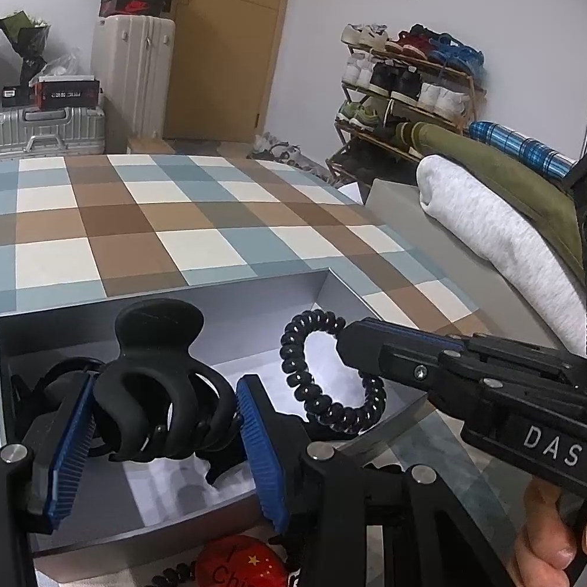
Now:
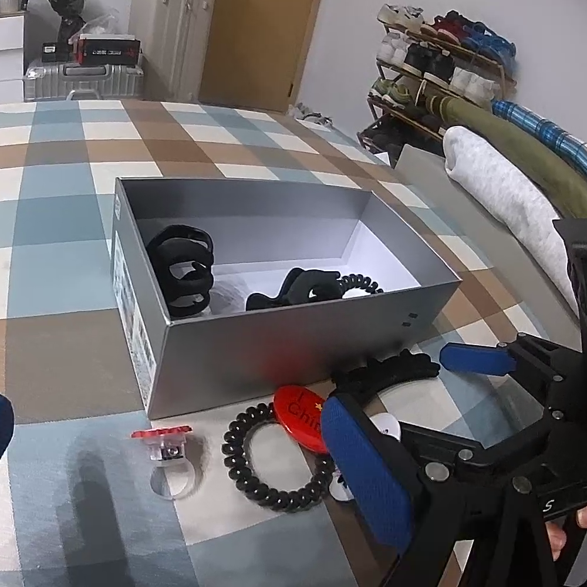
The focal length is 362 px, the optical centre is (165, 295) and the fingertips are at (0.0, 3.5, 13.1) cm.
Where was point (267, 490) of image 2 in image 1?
out of view
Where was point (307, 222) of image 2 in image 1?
[252, 321]
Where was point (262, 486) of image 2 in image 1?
out of view
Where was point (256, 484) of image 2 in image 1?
out of view
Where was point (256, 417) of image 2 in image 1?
[173, 581]
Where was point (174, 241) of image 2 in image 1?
[65, 378]
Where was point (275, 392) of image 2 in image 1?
[198, 551]
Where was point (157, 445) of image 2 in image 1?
out of view
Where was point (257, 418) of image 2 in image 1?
[175, 582]
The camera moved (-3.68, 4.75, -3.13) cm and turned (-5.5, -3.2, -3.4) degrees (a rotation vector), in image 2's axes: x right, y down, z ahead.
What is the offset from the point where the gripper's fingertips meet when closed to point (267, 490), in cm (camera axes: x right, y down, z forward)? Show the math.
In image 1: out of view, so can't triangulate
Estimated depth ~ 12.7 cm
Right of the camera ~ 4.1 cm
Down from the camera ~ 7.9 cm
From the fingertips = (right, down, depth) - fingertips = (4.1, 7.9, 12.7) - (0.0, 3.5, 13.1) = (4.1, 4.4, -0.4) cm
Would closing now pinch that exact spot? no
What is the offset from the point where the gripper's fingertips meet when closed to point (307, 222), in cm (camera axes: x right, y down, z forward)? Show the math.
In image 1: (252, 321)
Lens distortion: too large to triangulate
Estimated depth ~ 21.8 cm
Right of the camera ~ 9.2 cm
Down from the camera ~ -4.7 cm
From the fingertips = (right, down, depth) - fingertips = (9.2, -4.7, 21.8) - (0.0, 3.5, 13.1) = (9.2, -8.2, 8.7) cm
Would closing now pinch that exact spot? no
